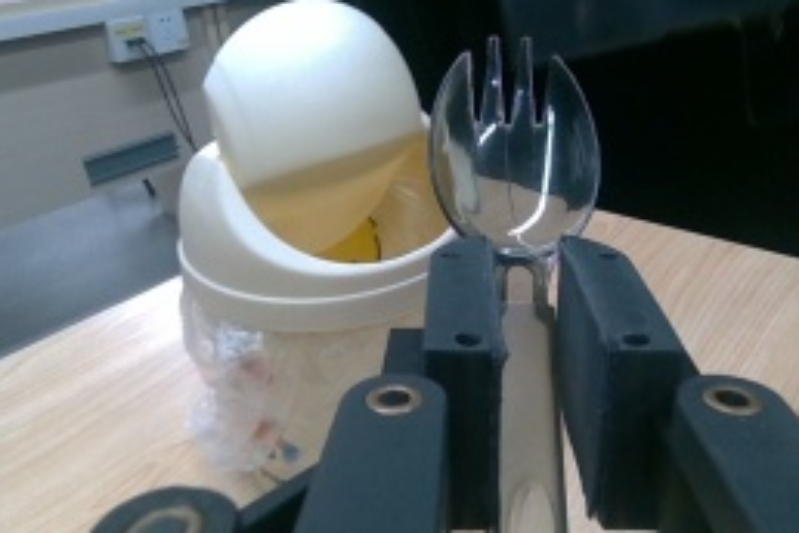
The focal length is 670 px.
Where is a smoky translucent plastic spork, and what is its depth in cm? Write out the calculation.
Pixel: (515, 165)
Edges: (432, 150), (596, 150)
Size in the image = 596 - 432 = 164 px
Actual size ≈ 3.3 cm
Distance from the camera = focal length * actual size / size in the image = 670 * 3.3 / 164 = 13.5 cm
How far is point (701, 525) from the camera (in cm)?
6.9
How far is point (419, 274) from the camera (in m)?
0.26
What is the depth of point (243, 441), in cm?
30.4
